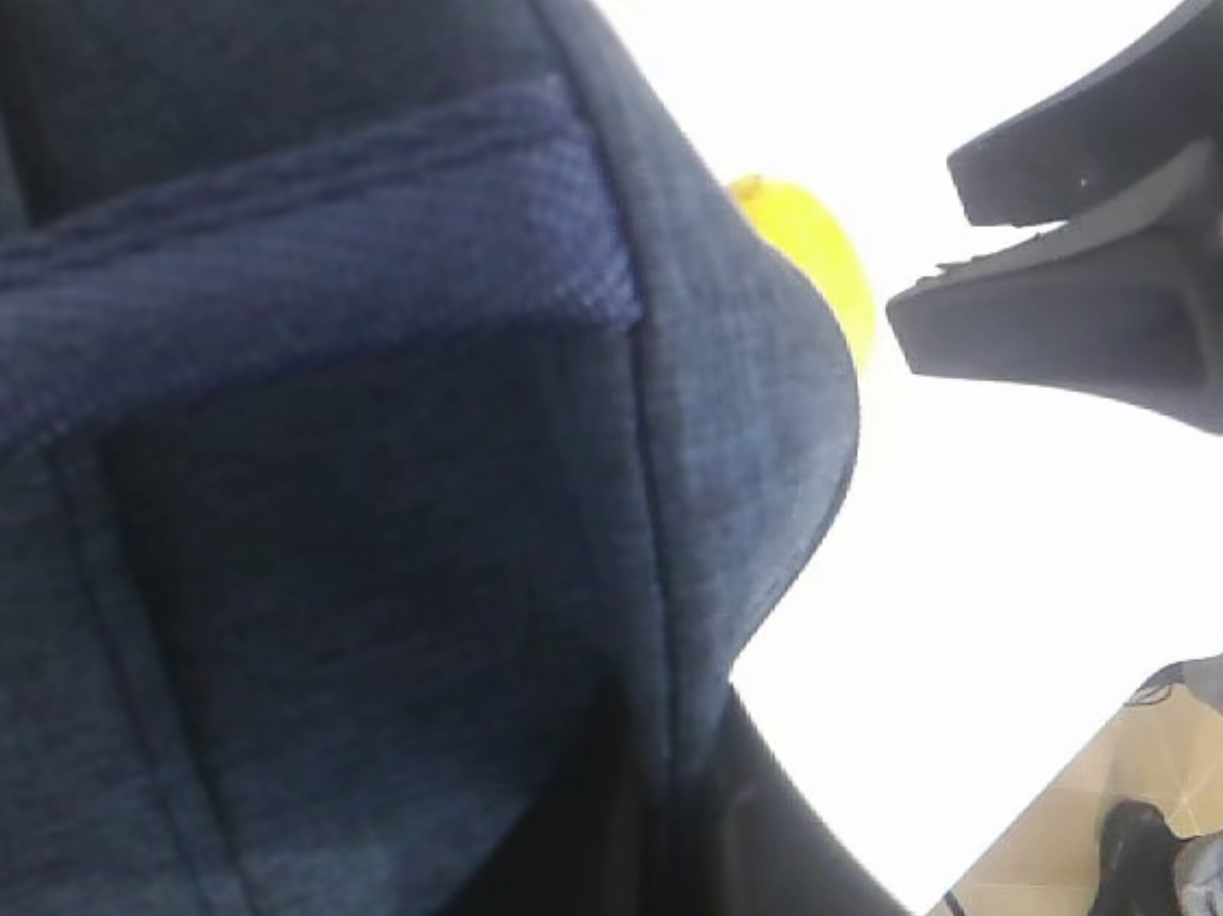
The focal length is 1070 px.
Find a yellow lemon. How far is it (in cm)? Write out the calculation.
Position in the image: (784, 209)
Edges: (760, 177), (874, 331)
Span in the image = √((874 - 760)² + (331 - 177)²) = 192 px
True span ≈ 5.0 cm
Depth = focal length × true span / span in the image = 1070 × 5.0 / 192 = 27.9 cm
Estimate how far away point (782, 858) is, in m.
0.082
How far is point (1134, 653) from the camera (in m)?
0.426
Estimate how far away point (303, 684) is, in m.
0.117
